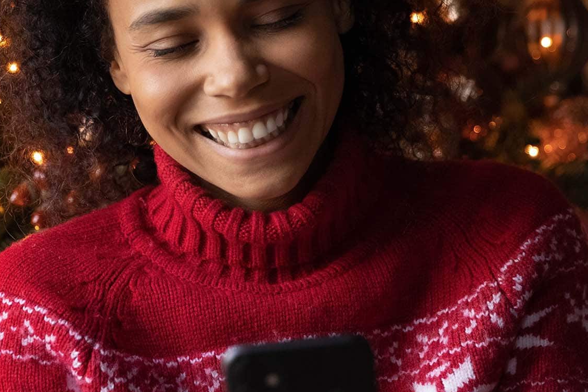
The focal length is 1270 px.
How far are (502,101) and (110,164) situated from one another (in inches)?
23.1

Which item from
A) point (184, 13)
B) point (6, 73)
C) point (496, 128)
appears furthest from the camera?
point (496, 128)

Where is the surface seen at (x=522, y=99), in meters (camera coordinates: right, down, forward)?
(0.28, -0.12, 1.58)

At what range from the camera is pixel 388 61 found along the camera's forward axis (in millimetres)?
1094

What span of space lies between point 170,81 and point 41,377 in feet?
0.78

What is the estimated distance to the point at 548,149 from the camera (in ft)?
5.08

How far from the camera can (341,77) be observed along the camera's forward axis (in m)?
0.94

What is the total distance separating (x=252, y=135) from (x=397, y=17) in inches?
9.5

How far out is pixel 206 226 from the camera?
947mm

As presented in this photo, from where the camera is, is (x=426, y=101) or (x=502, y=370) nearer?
(x=502, y=370)

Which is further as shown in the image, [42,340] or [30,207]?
[30,207]

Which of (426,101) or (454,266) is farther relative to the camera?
(426,101)

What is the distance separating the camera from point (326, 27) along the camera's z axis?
915mm

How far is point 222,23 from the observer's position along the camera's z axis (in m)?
0.87

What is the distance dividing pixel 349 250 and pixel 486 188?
0.13 m

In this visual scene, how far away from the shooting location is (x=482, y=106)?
1448 millimetres

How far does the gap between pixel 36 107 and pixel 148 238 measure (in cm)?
18

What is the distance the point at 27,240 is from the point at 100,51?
0.54ft

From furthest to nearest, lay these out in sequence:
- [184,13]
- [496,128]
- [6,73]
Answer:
[496,128] > [6,73] > [184,13]

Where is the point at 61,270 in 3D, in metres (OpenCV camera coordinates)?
(-0.18, 0.06, 0.97)

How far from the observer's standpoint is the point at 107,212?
104cm

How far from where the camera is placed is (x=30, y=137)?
112 cm

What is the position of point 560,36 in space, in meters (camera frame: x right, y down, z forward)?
(0.33, -0.20, 1.61)
